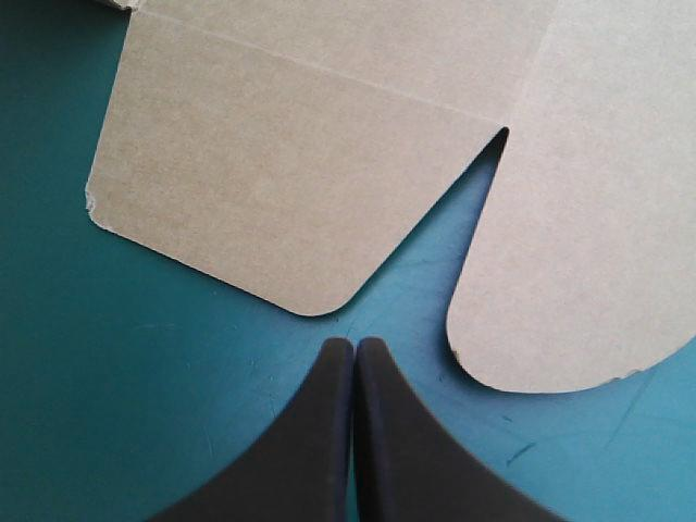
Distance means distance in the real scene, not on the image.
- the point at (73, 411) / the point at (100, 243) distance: 0.063 m.
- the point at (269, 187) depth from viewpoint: 0.209 m.
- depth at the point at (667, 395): 0.181 m.
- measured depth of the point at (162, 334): 0.201 m.
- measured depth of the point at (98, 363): 0.199 m.
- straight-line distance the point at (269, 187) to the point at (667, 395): 0.157 m.
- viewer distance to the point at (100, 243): 0.213 m.
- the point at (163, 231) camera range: 0.210 m.
